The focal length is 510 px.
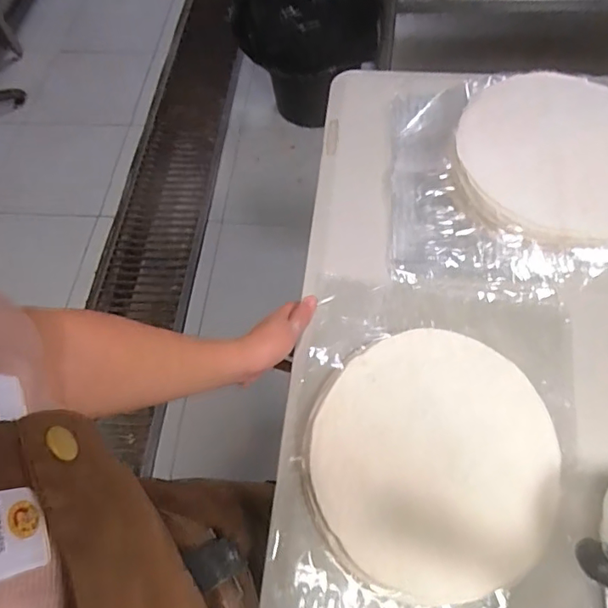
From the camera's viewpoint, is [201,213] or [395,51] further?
[201,213]

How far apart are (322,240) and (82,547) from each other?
0.514 meters

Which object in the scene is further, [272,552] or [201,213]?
[201,213]

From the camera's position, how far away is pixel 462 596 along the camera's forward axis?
46.8 cm

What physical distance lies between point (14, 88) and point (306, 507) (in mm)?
2360

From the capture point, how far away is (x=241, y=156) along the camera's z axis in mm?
1788

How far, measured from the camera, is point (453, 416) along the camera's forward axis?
1.750ft

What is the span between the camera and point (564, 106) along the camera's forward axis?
0.677m

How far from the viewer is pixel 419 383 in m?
0.547

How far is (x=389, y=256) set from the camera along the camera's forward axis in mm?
648

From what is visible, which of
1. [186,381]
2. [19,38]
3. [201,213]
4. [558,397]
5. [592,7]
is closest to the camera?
[186,381]

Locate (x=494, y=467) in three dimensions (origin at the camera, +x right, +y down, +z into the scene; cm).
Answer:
(18.9, 16.1, 51.0)

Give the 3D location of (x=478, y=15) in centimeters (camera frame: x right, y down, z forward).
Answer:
(49.9, -82.3, 142.0)

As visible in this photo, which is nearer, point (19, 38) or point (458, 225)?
point (458, 225)

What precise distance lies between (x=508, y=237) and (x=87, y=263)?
149.9 cm

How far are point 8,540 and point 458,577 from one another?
41.1cm

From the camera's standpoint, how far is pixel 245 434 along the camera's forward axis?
1.308 m

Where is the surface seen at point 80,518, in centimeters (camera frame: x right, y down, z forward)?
(-8.3, 7.9, 19.6)

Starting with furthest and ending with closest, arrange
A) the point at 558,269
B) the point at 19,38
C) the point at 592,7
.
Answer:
the point at 19,38 → the point at 592,7 → the point at 558,269

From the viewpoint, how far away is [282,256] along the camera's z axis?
5.154 feet

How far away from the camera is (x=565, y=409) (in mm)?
548

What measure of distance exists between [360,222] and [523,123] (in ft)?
0.851

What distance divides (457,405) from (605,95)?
18.99 inches
